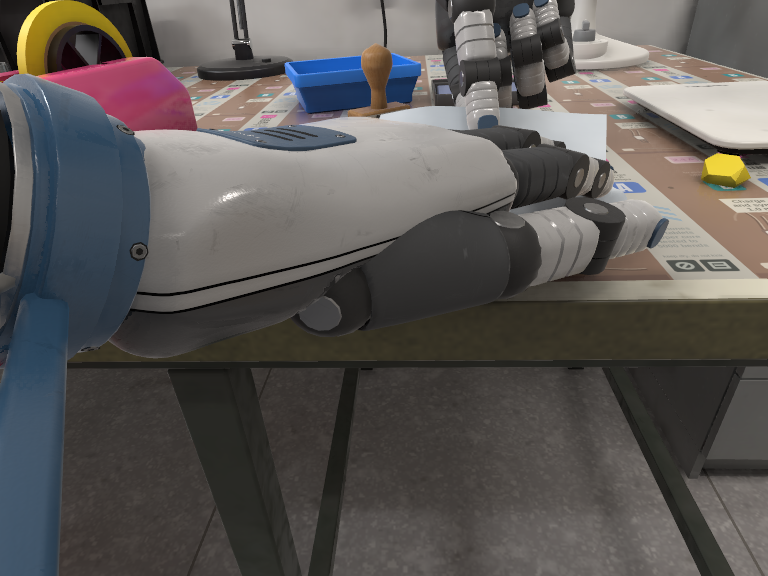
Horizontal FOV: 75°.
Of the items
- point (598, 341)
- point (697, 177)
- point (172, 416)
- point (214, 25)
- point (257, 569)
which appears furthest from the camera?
point (172, 416)

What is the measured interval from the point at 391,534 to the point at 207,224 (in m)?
0.936

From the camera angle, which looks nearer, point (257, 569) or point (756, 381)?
point (257, 569)

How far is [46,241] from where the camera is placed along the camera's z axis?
94 mm

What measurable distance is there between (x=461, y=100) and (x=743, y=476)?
40.47 inches

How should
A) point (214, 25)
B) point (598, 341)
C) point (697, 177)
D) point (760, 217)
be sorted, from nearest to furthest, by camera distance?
point (598, 341) < point (760, 217) < point (697, 177) < point (214, 25)

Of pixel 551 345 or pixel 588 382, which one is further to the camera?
pixel 588 382

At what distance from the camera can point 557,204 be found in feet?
0.980

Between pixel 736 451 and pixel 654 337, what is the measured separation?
2.931ft

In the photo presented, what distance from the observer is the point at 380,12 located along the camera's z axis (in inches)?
38.54

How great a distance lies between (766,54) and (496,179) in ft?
2.778

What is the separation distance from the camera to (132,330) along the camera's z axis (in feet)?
0.392

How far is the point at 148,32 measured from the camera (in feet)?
3.128

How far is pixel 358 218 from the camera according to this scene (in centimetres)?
13.5

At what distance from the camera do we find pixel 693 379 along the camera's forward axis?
3.164 ft

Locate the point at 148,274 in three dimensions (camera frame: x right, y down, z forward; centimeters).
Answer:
(-5.2, -0.3, 11.1)

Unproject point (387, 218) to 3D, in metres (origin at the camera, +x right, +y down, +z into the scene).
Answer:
(0.001, -0.020, 0.142)

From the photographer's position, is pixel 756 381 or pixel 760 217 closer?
pixel 760 217

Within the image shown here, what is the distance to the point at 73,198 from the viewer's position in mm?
94

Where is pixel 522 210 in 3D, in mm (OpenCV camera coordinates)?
(83, -46, 299)

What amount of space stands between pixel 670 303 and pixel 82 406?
1.381m

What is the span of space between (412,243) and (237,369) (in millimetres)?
230

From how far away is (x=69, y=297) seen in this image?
0.098 meters
